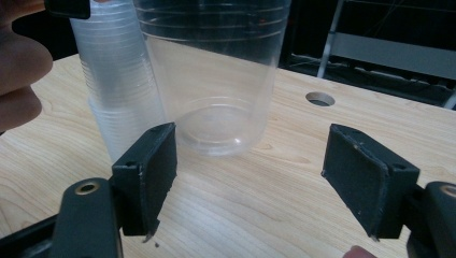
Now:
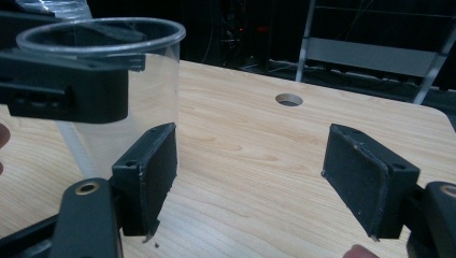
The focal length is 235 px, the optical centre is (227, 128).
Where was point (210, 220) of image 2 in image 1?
[241, 221]
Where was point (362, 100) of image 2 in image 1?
[399, 104]
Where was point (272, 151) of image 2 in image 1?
[304, 152]
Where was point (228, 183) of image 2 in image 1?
[259, 183]
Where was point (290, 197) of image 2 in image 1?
[324, 203]
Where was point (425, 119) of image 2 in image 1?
out of view
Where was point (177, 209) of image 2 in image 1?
[208, 206]
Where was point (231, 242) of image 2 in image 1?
[264, 246]
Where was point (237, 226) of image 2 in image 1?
[269, 229]
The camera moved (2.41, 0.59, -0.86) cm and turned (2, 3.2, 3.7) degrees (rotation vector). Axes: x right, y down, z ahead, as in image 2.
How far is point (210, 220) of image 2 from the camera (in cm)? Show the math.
Same point in image 1: (241, 221)
Lens distortion: small
Without the rotation = (241, 221) rotated by (-2, -3.2, -3.7) degrees = (234, 230)
Shift in x = 234 − 210 = 24 px
Pixels from centre = 234 − 227 = 7 px
Depth = (focal length × move right − pixels from centre × move ahead) / shift = (235 × 2.41 − 7 × (-0.86)) / 24 = (566.35 − (-6.02)) / 24 = 572.37 / 24 = 23.8 cm
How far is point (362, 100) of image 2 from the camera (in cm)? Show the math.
Same point in image 1: (399, 104)
Lens distortion: small
Without the rotation = (399, 104) rotated by (-2, -3.2, -3.7) degrees = (378, 103)
Shift in x = 378 − 362 = 16 px
Pixels from centre = 378 − 227 = 151 px
Depth = (focal length × move right − pixels from centre × move ahead) / shift = (235 × 2.41 − 151 × (-0.86)) / 16 = (566.35 − (-129.86)) / 16 = 696.21 / 16 = 43.5 cm
